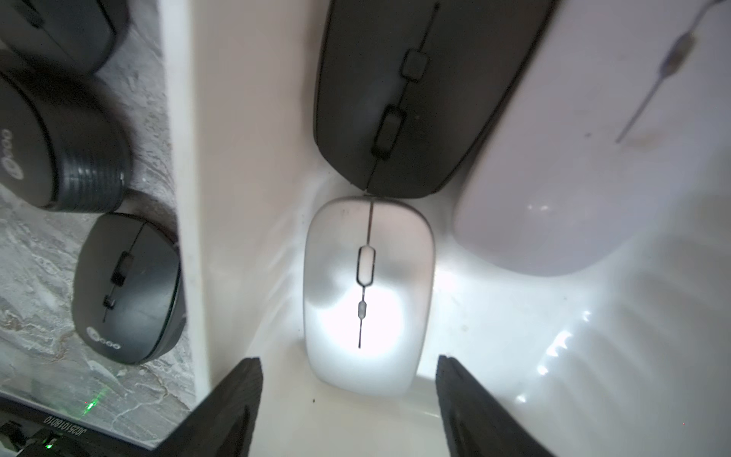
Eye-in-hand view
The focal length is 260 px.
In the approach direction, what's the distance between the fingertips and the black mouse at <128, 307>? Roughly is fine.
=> 0.04 m.
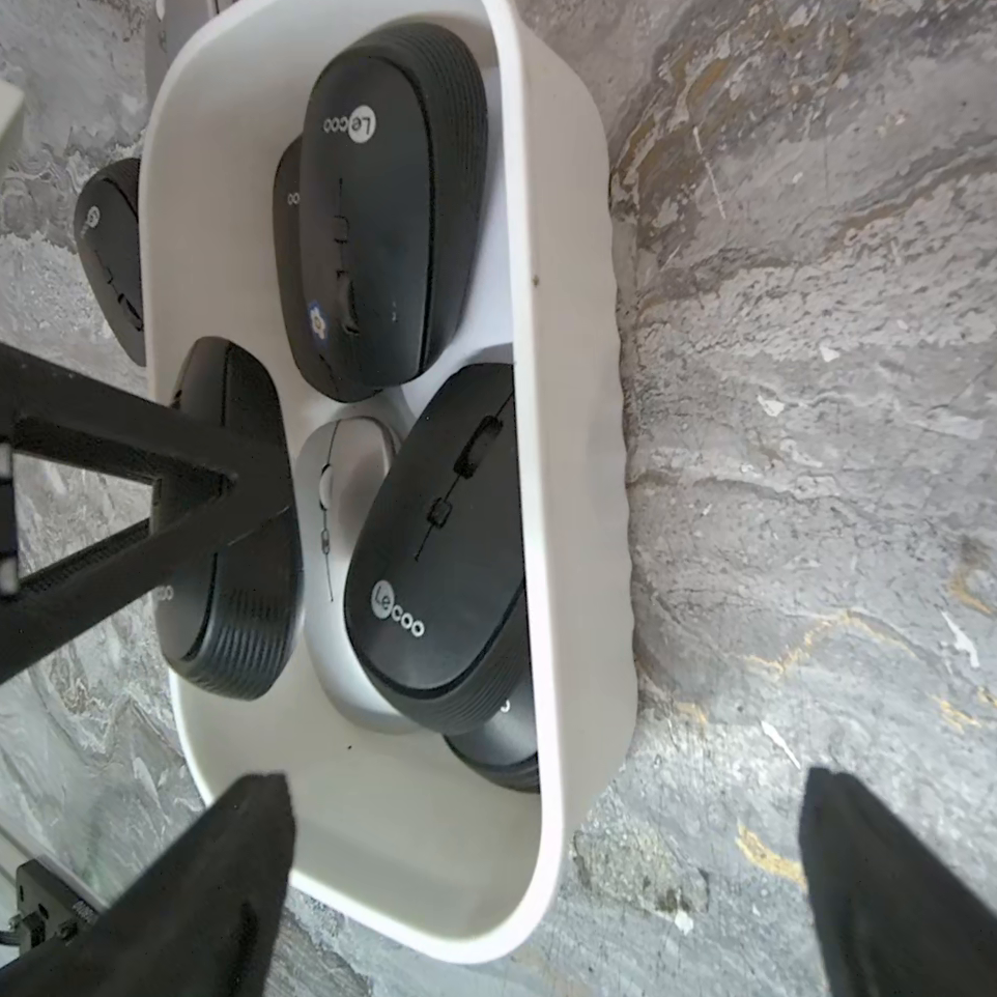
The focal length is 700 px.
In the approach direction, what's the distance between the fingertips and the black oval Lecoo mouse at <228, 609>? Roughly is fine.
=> 0.07 m.
